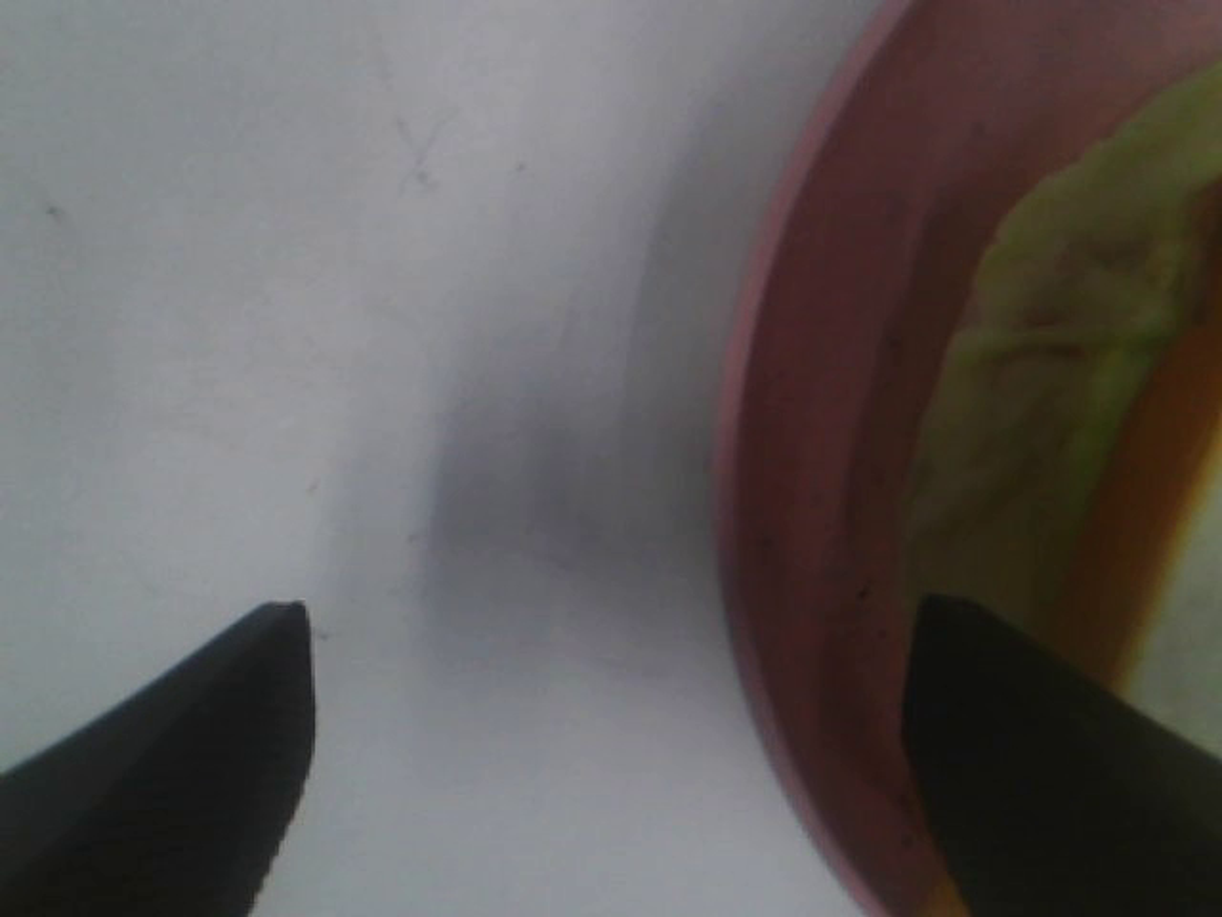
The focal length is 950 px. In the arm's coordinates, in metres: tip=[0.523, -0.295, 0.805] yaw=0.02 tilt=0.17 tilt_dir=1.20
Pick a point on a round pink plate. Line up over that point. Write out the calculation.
Round pink plate: pixel (814, 478)
Spot straight below the gripper: (586, 534)
Offset right in the image ≈ 0.039 m
Offset up in the image ≈ 0.011 m
Image right, in the arm's axes = (cos(yaw), sin(yaw)) = (cos(0.02), sin(0.02)) = (1.000, 0.020)
Image up, in the arm's axes = (-sin(yaw), cos(yaw)) = (-0.020, 1.000)
Move = offset right × image right + offset up × image up = 0.039 × (1.000, 0.020) + 0.011 × (-0.020, 1.000) = (0.039, 0.012) m
Goal = tip + move = (0.523, -0.295) + (0.039, 0.012) = (0.562, -0.283) m
Length of the move = √(0.039² + 0.012²) = 0.041 m
Lined up already (within 0.02 m)? 0.041 ≥ 0.02, so no
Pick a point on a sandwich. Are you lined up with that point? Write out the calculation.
Sandwich: pixel (1039, 363)
Spot straight below the gripper: (586, 534)
Offset right in the image ≈ 0.066 m
Offset up in the image ≈ 0.035 m
Image right, in the arm's axes = (cos(yaw), sin(yaw)) = (cos(0.02), sin(0.02)) = (1.000, 0.020)
Image up, in the arm's axes = (-sin(yaw), cos(yaw)) = (-0.020, 1.000)
Move = offset right × image right + offset up × image up = 0.066 × (1.000, 0.020) + 0.035 × (-0.020, 1.000) = (0.065, 0.036) m
Goal = tip + move = (0.523, -0.295) + (0.065, 0.036) = (0.588, -0.259) m
Length of the move = √(0.065² + 0.036²) = 0.074 m
Lined up (within 0.02 m)? 0.074 ≥ 0.02, so no
